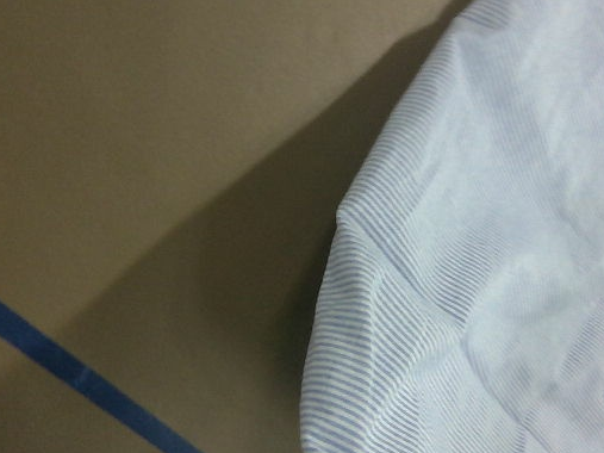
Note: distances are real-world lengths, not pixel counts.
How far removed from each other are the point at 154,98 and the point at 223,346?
9.5 cm

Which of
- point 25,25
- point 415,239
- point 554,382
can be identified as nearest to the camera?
point 25,25

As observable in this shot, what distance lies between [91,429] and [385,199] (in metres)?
0.137

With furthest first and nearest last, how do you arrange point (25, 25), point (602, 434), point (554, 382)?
point (602, 434) > point (554, 382) > point (25, 25)

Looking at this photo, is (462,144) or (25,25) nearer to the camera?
(25,25)

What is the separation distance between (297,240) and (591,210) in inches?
7.18

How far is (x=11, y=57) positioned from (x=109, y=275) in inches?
2.86

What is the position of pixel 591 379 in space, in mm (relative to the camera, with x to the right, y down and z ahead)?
(177, 94, 338)

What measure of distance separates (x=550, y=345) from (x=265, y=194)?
0.201m

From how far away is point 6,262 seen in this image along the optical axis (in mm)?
170

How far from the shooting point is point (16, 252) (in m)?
0.170

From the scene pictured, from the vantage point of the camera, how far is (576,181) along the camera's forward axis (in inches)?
11.55

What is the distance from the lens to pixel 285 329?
22.5cm

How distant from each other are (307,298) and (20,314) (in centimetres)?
10.6

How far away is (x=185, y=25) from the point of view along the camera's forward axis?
183mm

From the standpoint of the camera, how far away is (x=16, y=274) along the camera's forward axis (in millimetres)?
171

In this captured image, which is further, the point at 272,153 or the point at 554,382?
the point at 554,382

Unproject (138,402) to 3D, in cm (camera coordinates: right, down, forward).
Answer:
(-5.9, 6.4, 19.9)

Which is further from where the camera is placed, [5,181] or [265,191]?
[265,191]

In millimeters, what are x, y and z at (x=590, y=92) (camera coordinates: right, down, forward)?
(146, -68, 285)

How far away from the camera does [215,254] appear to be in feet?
0.668

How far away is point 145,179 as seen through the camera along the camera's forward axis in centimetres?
18.6

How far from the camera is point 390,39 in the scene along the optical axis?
8.78 inches
